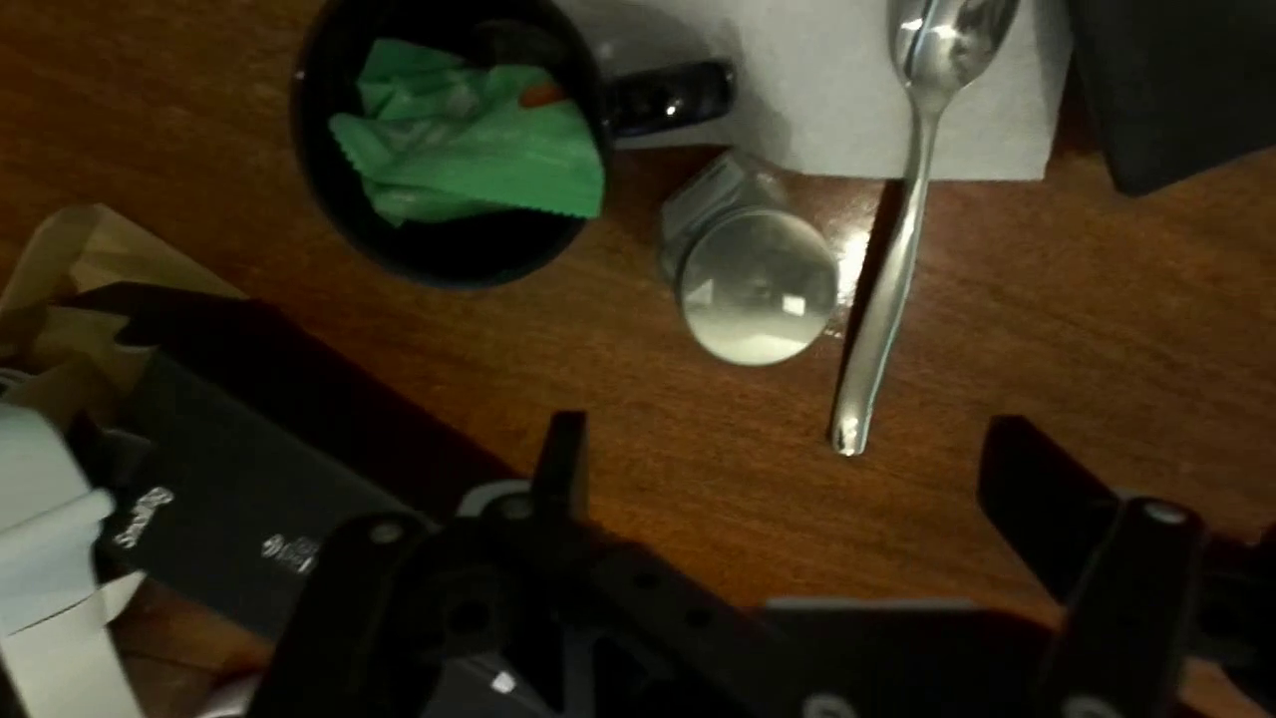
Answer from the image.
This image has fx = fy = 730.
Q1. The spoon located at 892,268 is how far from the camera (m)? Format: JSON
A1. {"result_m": 0.291}

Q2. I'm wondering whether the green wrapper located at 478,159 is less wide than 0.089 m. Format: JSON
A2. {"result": true}

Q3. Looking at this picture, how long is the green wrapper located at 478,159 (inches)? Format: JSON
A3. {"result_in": 2.8}

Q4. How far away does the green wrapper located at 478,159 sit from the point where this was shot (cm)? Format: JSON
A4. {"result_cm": 19.1}

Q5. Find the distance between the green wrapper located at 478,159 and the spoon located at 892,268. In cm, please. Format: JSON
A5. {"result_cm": 17.4}

